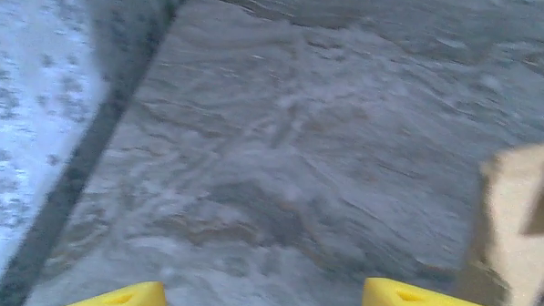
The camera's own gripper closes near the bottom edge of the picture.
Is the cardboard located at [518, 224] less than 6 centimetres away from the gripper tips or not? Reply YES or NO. NO
